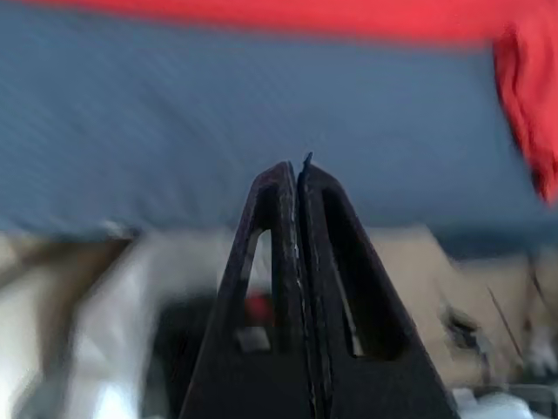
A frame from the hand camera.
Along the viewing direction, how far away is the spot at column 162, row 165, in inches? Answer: Estimated at 13.6in.
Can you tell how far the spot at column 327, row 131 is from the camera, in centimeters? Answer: Somewhere near 38.3cm.
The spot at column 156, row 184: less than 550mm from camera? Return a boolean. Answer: True
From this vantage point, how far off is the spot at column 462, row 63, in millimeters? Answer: 414mm, roughly.
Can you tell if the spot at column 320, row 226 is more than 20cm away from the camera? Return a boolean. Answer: False
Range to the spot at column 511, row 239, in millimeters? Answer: Maybe 635mm.
